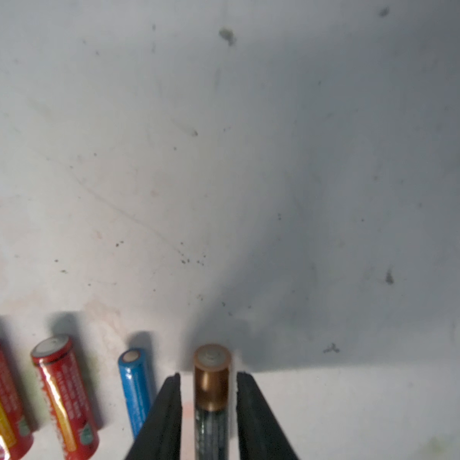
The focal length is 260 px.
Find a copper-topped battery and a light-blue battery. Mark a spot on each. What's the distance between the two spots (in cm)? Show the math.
Copper-topped battery: pixel (212, 358), depth ≈ 9.4 cm
Light-blue battery: pixel (131, 363), depth ≈ 9.6 cm
Difference in the image plane ≈ 3.0 cm
Depth difference = 9.6 − 9.4 = 0.2 cm
Total distance = √(difference in the image plane² + depth difference²) = √(3.0² + 0.2²) = 3.0 cm
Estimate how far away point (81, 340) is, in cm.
10.4
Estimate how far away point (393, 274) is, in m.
0.091
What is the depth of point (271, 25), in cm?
7.5
